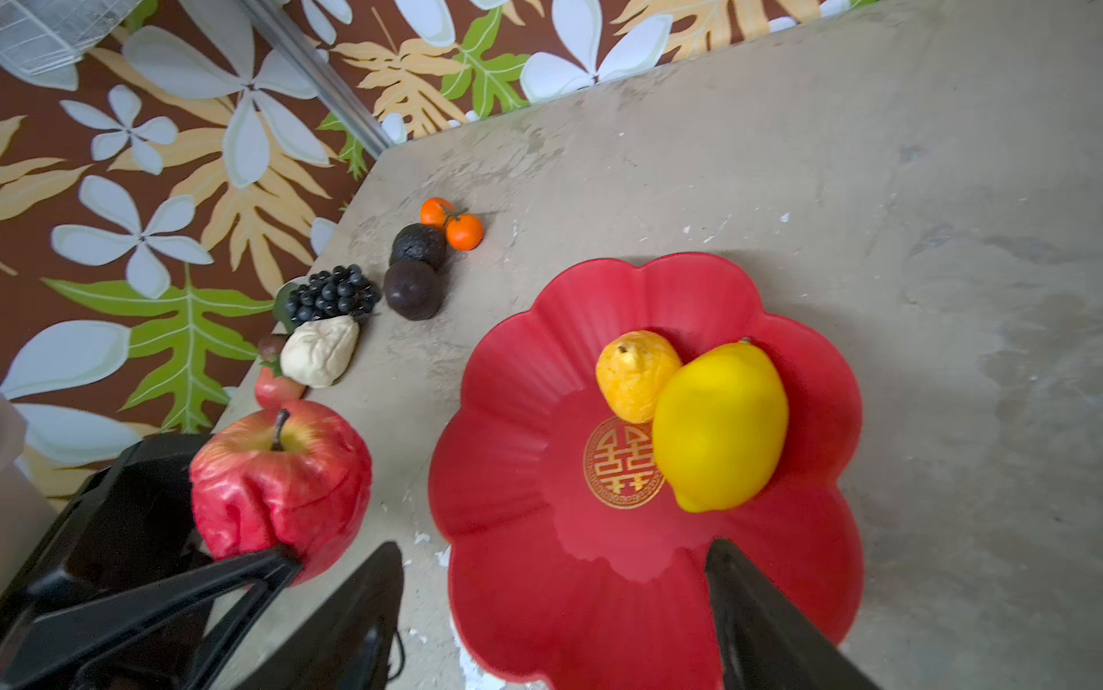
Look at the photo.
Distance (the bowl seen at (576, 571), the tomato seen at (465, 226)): 13.7 inches
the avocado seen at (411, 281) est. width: 2.4 inches
